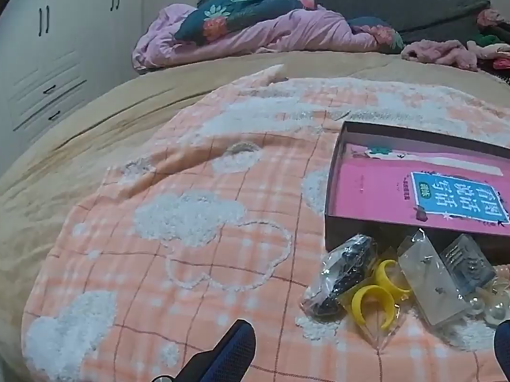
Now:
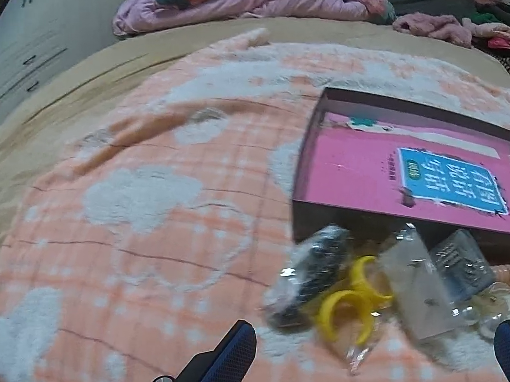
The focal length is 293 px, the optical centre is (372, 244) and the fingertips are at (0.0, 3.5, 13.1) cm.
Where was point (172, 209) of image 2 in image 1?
[221, 227]
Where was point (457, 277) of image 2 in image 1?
[462, 273]
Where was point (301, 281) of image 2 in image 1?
[334, 278]
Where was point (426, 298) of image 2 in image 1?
[436, 286]
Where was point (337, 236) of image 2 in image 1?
[363, 242]
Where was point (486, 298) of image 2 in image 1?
[489, 290]
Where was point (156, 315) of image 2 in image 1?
[210, 311]
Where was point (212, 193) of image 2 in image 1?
[255, 213]
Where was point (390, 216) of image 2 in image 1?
[406, 225]
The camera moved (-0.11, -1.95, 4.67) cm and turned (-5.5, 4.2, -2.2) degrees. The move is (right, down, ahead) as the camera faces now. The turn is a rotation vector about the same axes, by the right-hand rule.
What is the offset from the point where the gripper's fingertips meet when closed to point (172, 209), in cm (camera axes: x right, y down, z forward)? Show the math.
Same point in image 1: (221, 227)
Lens distortion: too large to triangulate
Depth by eye ~ 20.5 cm
Right of the camera ~ -17.0 cm
Down from the camera ~ -3.0 cm
Offset = (right, down, depth) - fingertips = (-17.0, -3.0, 20.5) - (0.0, 3.5, 13.1) = (-17.0, -6.5, 7.4) cm
Is that point where the fingertips would close? no
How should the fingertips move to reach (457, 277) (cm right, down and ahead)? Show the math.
Same point in image 1: (462, 273)
Lens distortion: small
With the camera's turn undone = (462, 273) rotated by (5.5, -4.2, 2.2) degrees = (438, 247)
Parallax in y = 247 - 277 = -30 px
Pixels from centre = 247 - 244 = 3 px
Depth = (focal length * move down - pixels from centre * move ahead) / parallax = (293 * (-1.95) - 3 * 4.67) / (-30) = (-571.35 - 14.01) / (-30) = -585.36 / (-30) = 19.5 cm
Right of the camera ~ 5.8 cm
Down from the camera ~ 2.3 cm
Offset = (right, down, depth) - fingertips = (5.8, 2.3, 19.5) - (0.0, 3.5, 13.1) = (5.8, -1.2, 6.4) cm
Is that point where the fingertips would close? no
